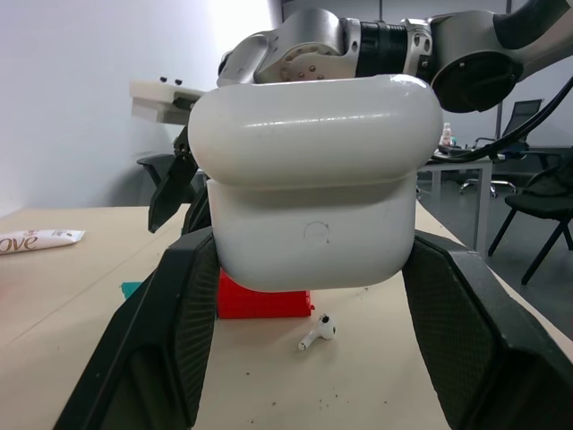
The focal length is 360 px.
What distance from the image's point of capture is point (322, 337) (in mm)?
246

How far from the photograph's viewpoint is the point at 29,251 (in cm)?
49.7

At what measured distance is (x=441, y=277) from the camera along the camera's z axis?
0.243ft

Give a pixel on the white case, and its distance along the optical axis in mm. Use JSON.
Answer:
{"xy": [314, 193], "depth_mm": 83}

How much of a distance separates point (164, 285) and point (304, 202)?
36mm

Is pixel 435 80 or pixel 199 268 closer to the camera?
pixel 199 268

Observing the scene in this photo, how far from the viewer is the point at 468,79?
0.257 metres

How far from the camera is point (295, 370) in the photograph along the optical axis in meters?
0.222

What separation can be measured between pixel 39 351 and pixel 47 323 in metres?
0.044

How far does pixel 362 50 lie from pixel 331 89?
0.214m

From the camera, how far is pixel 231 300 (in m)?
0.273

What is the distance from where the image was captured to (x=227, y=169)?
0.245 ft

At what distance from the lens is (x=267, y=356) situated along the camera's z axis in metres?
0.237

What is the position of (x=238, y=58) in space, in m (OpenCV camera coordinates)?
(-0.033, -0.122, 0.271)

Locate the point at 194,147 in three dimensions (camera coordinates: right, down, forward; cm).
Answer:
(-1.9, -1.5, 7.7)

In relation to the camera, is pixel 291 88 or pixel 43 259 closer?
pixel 291 88

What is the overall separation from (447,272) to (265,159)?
0.044 m

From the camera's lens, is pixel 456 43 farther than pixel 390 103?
Yes
